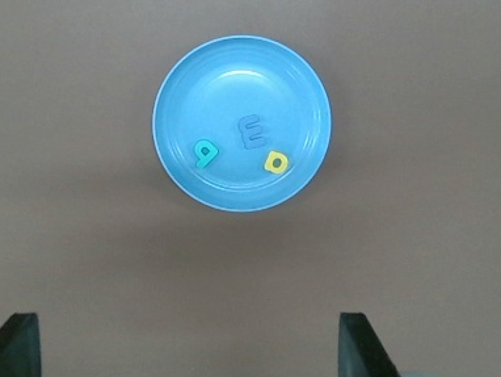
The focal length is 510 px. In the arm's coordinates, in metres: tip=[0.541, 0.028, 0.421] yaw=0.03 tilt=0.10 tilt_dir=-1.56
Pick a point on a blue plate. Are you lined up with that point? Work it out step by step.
Blue plate: pixel (240, 118)
Where the gripper would land: (214, 119)
Gap right in the picture ≈ 0.029 m
Gap up in the picture ≈ 0.000 m
Picture right, in the arm's axes = (cos(yaw), sin(yaw)) = (cos(0.03), sin(0.03)) = (1.000, 0.030)
Picture up, in the arm's axes = (-sin(yaw), cos(yaw)) = (-0.030, 1.000)
Move = gap right × picture right + gap up × picture up = 0.029 × (1.000, 0.030) + 0.000 × (-0.030, 1.000) = (0.029, 0.001) m
Target = tip + move = (0.541, 0.028) + (0.029, 0.001) = (0.570, 0.029) m
Distance to move = √(0.029² + 0.001²) = 0.029 m
Lined up (within 0.02 m)? 0.029 ≥ 0.02, so no
